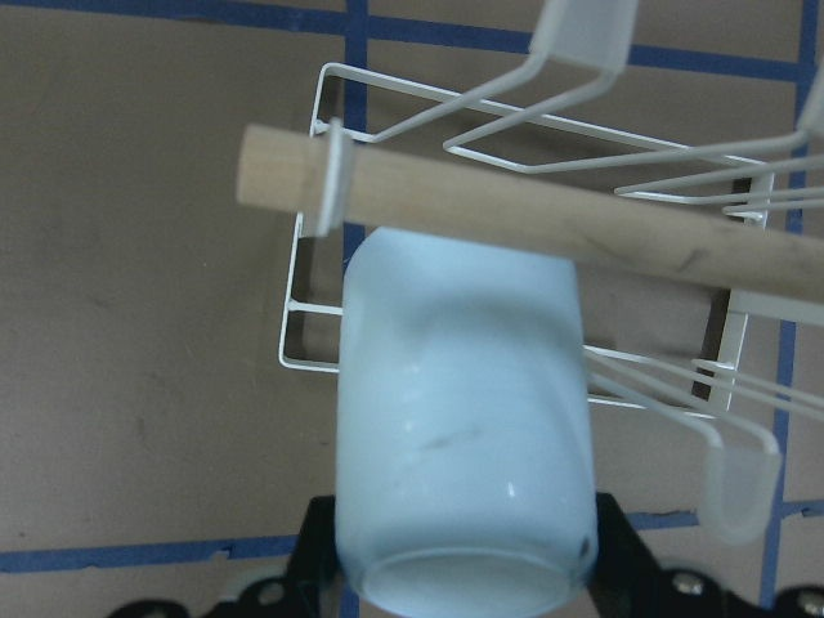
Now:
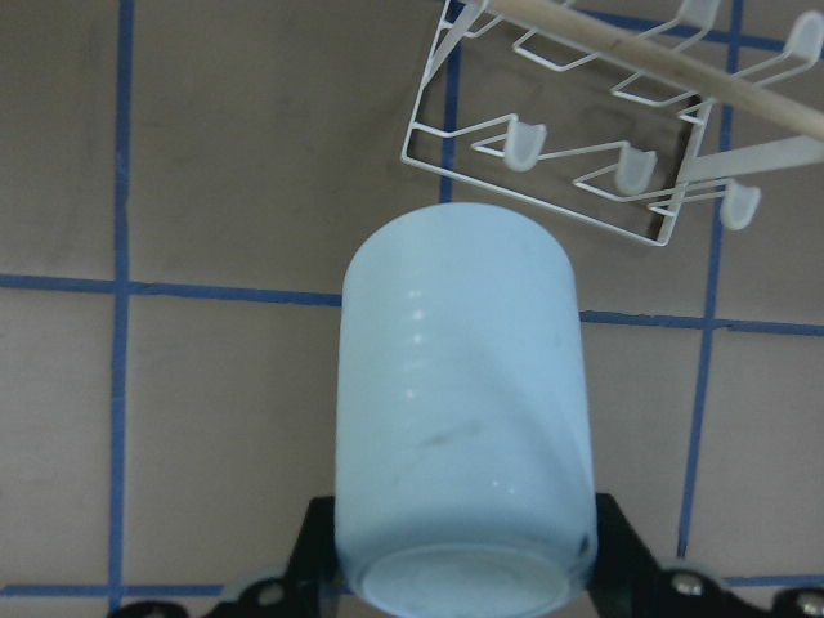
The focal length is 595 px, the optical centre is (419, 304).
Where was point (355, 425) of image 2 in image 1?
moved
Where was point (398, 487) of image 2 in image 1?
moved
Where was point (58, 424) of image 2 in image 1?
out of view
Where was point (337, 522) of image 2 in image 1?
on the gripper
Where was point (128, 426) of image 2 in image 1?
out of view
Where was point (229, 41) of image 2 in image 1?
out of view
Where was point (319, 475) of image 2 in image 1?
out of view
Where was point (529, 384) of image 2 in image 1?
moved
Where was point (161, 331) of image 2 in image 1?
out of view
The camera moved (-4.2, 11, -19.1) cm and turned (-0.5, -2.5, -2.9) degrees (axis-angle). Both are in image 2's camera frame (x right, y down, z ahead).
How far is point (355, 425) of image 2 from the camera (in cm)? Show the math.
In image 1: it moved, so can't triangulate
Estimated depth ≈ 14.1 cm
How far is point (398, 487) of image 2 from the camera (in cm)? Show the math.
In image 1: it moved, so can't triangulate
Estimated depth ≈ 12.3 cm
